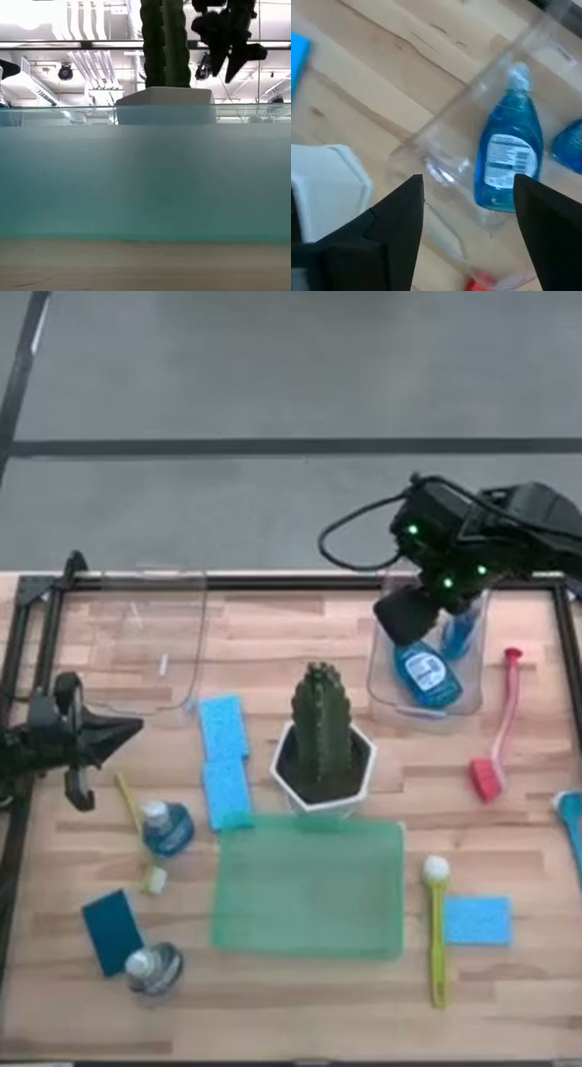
[request] Estimate the left/right move needed to align the gripper with the plant pot @ <298, 182>. Measure in millimeters. Number only. Count right as positive.
[reply] -138
[request] How far must I push the gripper forward so the fingertips line up with the plant pot @ <298, 182> in millimeters? Number only.
[reply] 99
